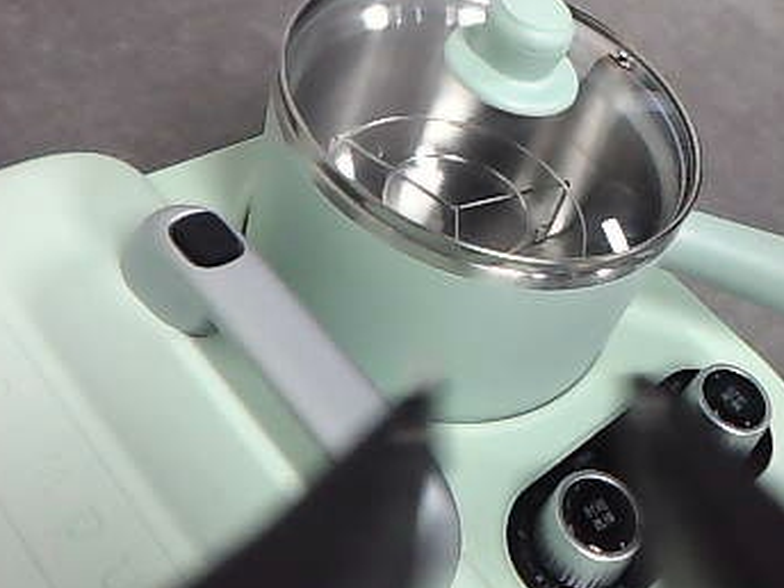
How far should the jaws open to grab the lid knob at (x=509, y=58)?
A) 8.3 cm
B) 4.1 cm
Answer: B
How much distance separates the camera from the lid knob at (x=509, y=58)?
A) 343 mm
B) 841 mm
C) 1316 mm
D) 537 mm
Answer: A
